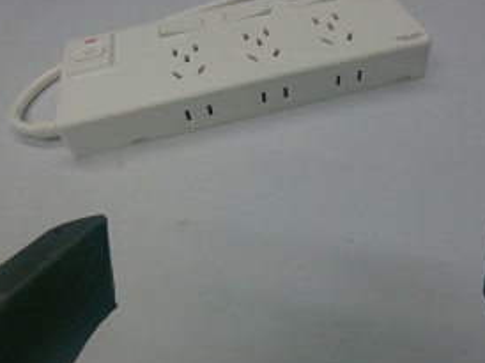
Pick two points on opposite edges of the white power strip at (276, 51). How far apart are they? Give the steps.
Real size ≈ 20.8 cm
Edge pixels: (58, 103), (413, 19)
Size in pixels = √((413 - 58)² + (103 - 19)²) = 365 px
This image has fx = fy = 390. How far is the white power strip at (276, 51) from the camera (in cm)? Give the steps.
Distance = focal length · real size / size in pixels = 390 · 20.8 / 365 = 22.2 cm
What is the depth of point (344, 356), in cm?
14.1
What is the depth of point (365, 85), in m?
0.224
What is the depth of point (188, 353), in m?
0.148
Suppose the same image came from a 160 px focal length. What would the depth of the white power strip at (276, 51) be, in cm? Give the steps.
Distance = focal length · real size / size in pixels = 160 · 20.8 / 365 = 9.1 cm
